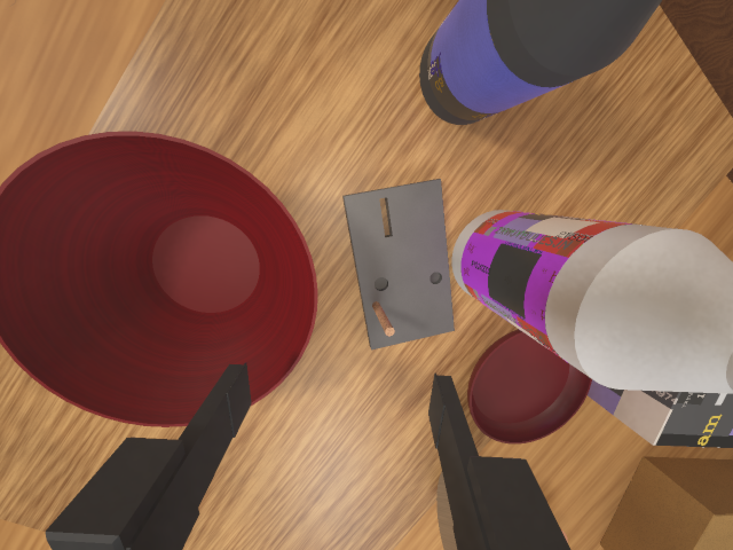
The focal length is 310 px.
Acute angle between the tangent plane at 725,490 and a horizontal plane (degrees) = 90
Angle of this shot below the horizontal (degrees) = 72
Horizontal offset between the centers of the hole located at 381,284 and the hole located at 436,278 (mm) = 40
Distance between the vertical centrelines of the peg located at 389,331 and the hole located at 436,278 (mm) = 47
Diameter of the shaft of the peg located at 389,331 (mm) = 6
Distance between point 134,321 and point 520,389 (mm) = 287
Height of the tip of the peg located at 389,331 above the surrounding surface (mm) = 42
